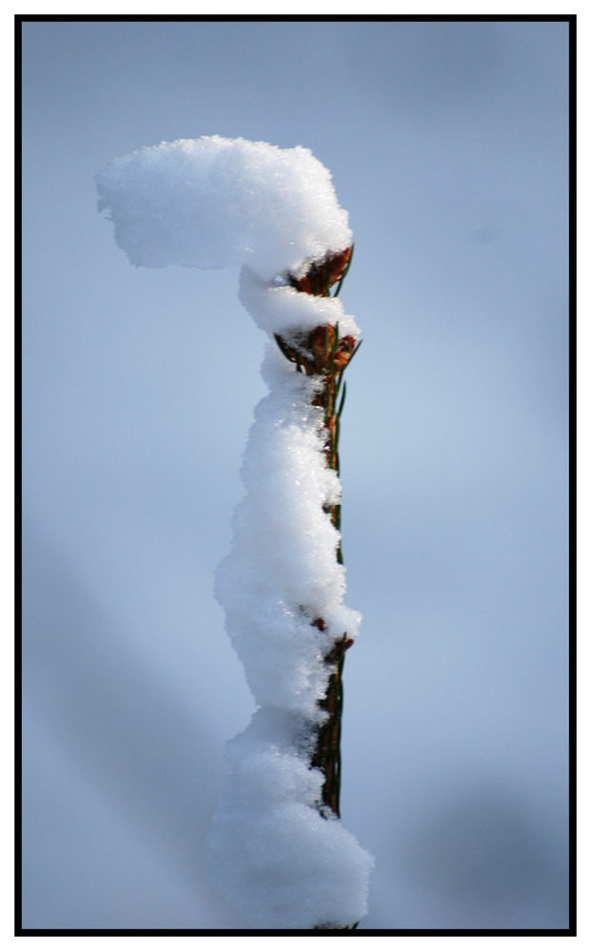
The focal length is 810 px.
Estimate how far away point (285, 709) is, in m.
0.134
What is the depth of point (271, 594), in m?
0.131
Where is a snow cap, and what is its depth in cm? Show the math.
Position in the image: (224, 205)
Endpoints: (100, 196), (347, 217)
Size in pixels = sqrt((347 - 100)**2 + (217 - 196)**2) = 248 px
Real size ~ 4.0 cm
Distance = focal length * real size / size in pixels = 810 * 4.0 / 248 = 13.1 cm
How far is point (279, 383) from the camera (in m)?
0.140
